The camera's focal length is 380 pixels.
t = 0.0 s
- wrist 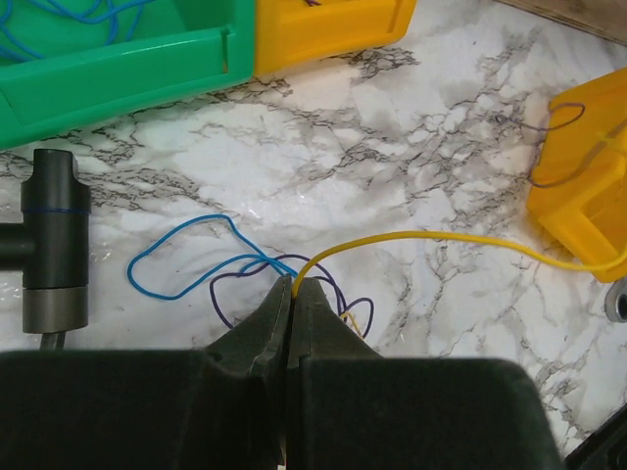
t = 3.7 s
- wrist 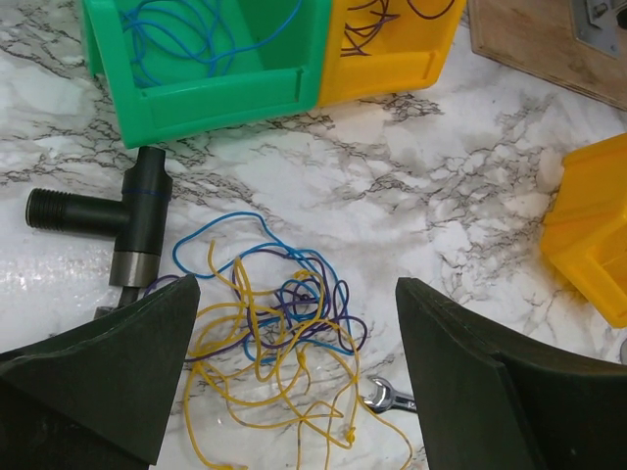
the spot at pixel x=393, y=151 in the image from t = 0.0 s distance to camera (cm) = 28.2
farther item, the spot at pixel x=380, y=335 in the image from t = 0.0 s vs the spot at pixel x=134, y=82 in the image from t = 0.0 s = spot at pixel x=380, y=335 in the image from t = 0.0 s
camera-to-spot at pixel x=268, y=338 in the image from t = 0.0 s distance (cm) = 8.6
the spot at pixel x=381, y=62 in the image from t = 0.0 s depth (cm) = 28.3
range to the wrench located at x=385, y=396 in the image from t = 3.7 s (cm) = 27.4
